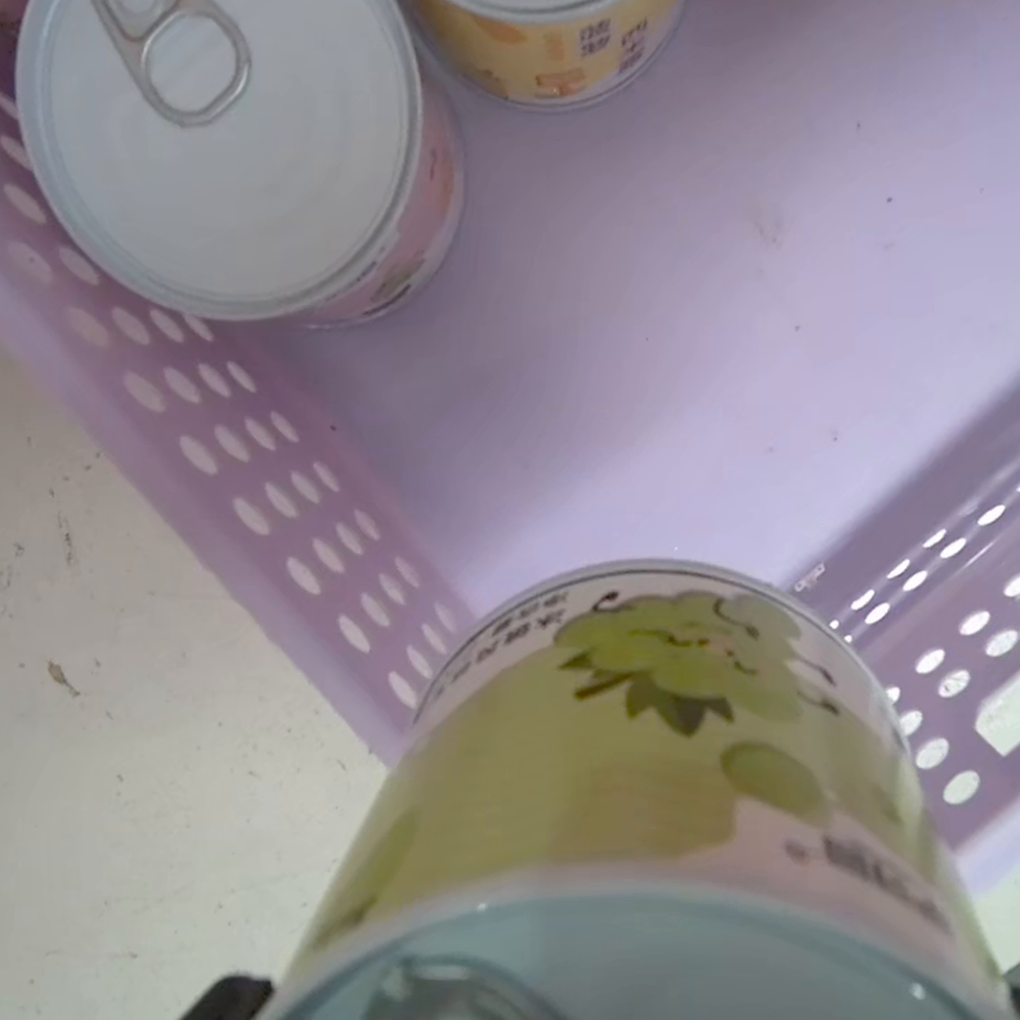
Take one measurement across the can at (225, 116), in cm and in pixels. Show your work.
Real span ≈ 7.6 cm
Endpoints: (51, 205), (406, 25)
Span in the image = √((406 - 51)² + (205 - 25)²) = 398 px
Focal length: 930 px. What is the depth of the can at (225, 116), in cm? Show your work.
Distance = focal length × real span / span in the image = 930 × 7.6 / 398 = 17.8 cm
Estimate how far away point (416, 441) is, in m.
0.25
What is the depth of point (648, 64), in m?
0.23
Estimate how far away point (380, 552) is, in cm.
22.6
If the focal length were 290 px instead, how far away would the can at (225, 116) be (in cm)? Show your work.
Distance = focal length × real span / span in the image = 290 × 7.6 / 398 = 5.5 cm
